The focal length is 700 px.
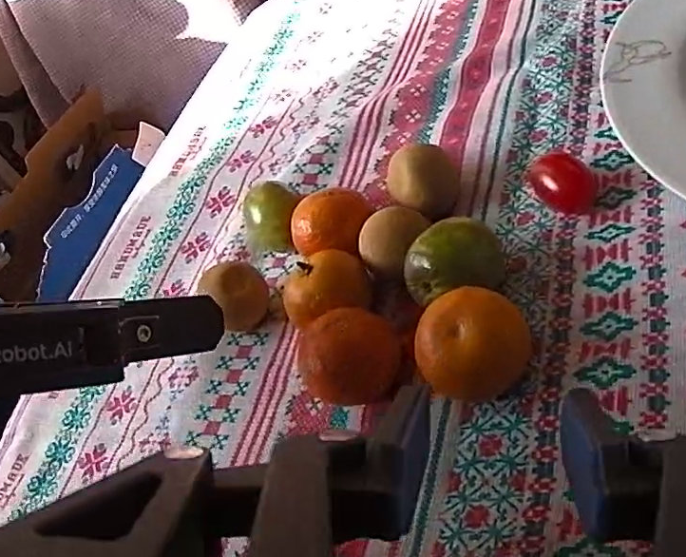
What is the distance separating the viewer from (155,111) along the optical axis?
2.237 ft

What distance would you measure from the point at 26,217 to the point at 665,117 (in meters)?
0.57

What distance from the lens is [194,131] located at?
0.41 metres

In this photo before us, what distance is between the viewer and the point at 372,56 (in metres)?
0.38

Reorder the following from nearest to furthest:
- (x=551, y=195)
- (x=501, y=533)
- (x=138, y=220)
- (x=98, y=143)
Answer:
1. (x=501, y=533)
2. (x=551, y=195)
3. (x=138, y=220)
4. (x=98, y=143)

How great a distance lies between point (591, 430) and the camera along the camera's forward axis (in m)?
0.10

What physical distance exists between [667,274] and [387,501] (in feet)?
0.45

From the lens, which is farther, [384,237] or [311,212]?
[311,212]

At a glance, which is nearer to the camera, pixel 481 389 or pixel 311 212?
pixel 481 389

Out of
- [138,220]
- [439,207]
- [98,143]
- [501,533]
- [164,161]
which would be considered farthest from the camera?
[98,143]

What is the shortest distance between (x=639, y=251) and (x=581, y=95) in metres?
0.09

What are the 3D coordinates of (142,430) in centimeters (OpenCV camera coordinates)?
(-8.1, 5.9, 26.9)

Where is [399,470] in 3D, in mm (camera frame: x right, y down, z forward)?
(8, 29, 103)

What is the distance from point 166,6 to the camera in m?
0.62

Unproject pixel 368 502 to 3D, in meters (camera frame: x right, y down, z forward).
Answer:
(0.003, 0.031, 0.096)

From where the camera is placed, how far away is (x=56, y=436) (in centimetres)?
29.2

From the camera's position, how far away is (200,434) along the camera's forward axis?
0.828 feet

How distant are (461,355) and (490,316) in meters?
0.01

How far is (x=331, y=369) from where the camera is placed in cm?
21.5

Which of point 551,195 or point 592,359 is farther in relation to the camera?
point 551,195

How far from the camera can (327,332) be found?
0.22m

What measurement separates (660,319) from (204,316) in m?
0.14

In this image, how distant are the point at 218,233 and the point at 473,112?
131 millimetres
